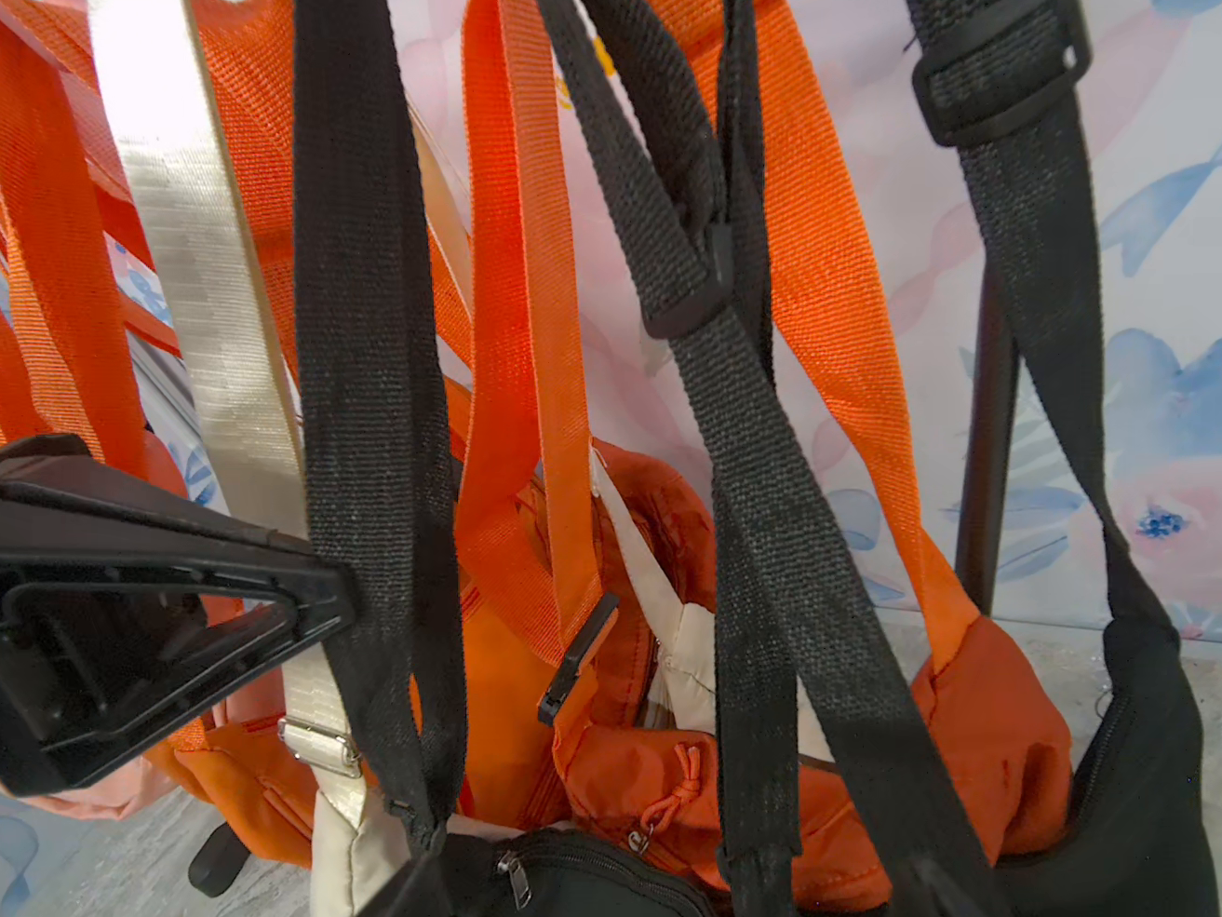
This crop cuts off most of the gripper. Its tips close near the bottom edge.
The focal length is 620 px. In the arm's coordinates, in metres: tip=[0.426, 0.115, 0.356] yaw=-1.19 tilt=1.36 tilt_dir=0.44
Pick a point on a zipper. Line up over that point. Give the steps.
Zipper: at (589, 856)
Spot straight below the gripper: below the image
Gap right in the image ≈ -0.103 m
Gap up in the image ≈ 0.110 m
Image right, in the arm's axes = (cos(yaw), sin(yaw)) = (cos(-1.19), sin(-1.19)) = (0.372, -0.928)
Image up, in the arm's axes = (-sin(yaw), cos(yaw)) = (0.928, 0.372)
Move = gap right * image right + gap up * image up = -0.103 * (0.372, -0.928) + 0.110 * (0.928, 0.372) = (0.064, 0.137) m
New position = tip + move = (0.426, 0.115) + (0.064, 0.137) = (0.490, 0.252) m
Distance to move = sqrt(0.064^2 + 0.137^2) = 0.151 m
Lined up before the move (within 0.02 m)? 0.151 >= 0.02, so no
